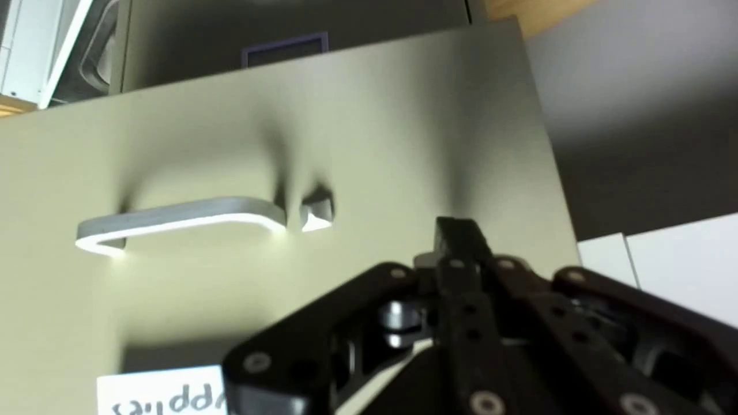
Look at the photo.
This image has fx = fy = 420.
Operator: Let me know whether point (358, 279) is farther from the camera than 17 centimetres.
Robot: no
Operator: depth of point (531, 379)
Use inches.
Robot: 3.3 inches from the camera.
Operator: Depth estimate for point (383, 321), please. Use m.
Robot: Roughly 0.121 metres.
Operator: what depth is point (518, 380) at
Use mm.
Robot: The depth is 84 millimetres.
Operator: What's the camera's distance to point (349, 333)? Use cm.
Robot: Point (349, 333) sits about 10.2 centimetres away.
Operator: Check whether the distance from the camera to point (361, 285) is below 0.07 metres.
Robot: no
